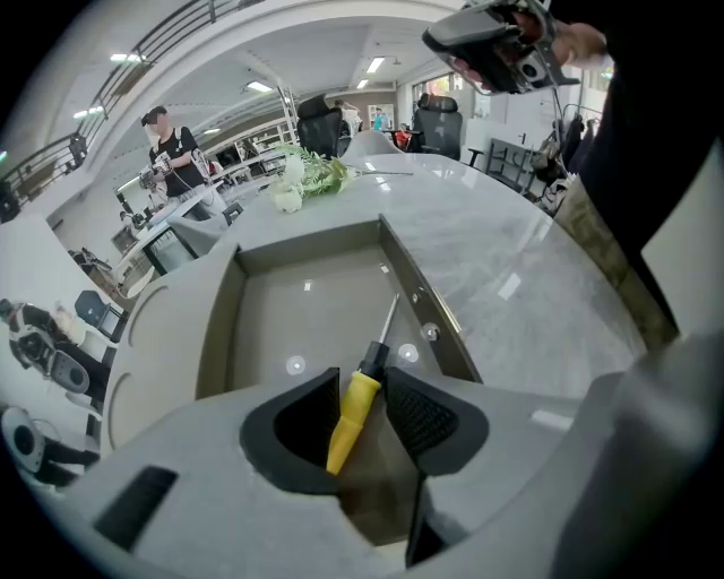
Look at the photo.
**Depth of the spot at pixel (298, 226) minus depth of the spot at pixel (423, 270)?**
I'd say 86 mm.

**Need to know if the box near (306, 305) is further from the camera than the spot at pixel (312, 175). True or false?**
False

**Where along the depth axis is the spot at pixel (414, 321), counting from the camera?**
Its depth is about 137 mm.

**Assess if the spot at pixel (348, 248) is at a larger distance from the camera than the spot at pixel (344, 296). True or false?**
True

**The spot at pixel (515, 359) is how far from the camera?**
Its depth is about 106 mm.

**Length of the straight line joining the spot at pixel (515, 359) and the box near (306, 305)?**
They're about 191 mm apart.

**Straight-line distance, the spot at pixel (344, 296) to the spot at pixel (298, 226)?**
It comes to 172 mm.

